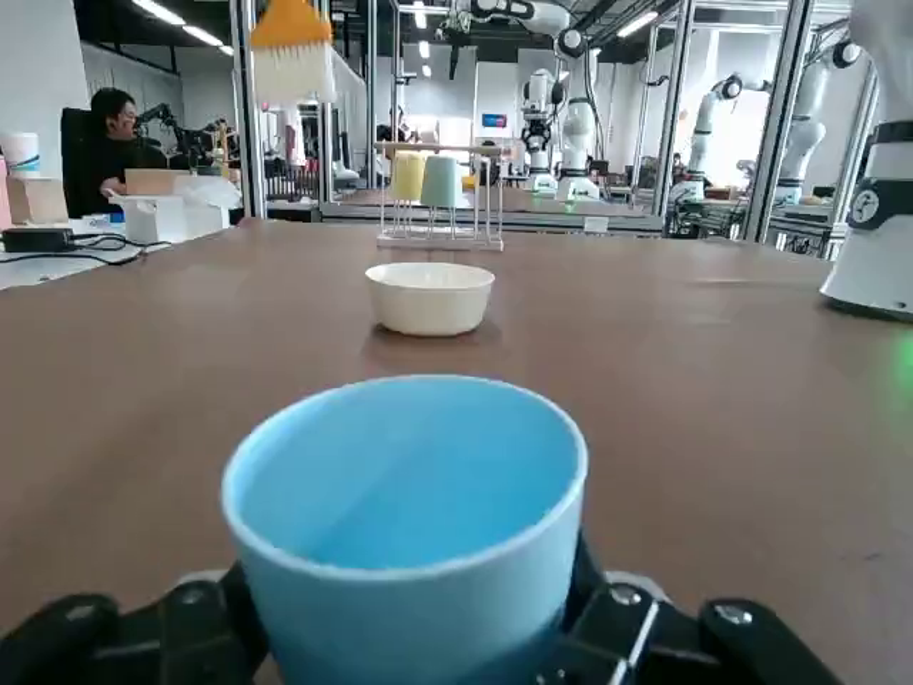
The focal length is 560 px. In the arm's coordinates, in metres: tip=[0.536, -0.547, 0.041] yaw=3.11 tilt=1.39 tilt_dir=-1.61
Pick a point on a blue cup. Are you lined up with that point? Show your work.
Blue cup: pixel (401, 510)
Spot straight below the gripper: (429, 529)
Gap right in the image ≈ -0.008 m
Gap up in the image ≈ -0.003 m
Image right, in the arm's axes = (cos(yaw), sin(yaw)) = (cos(3.11), sin(3.11)) = (-1.000, 0.032)
Image up, in the arm's axes = (-sin(yaw), cos(yaw)) = (-0.032, -1.000)
Move = gap right * image right + gap up * image up = -0.008 * (-1.000, 0.032) + (-0.003) * (-0.032, -1.000) = (0.008, 0.003) m
Goal = tip + move = (0.536, -0.547) + (0.008, 0.003) = (0.544, -0.544) m
Length of the move = sqrt(0.008^2 + 0.003^2) = 0.009 m
Lined up (within 0.02 m)? 0.009 < 0.02, so yes
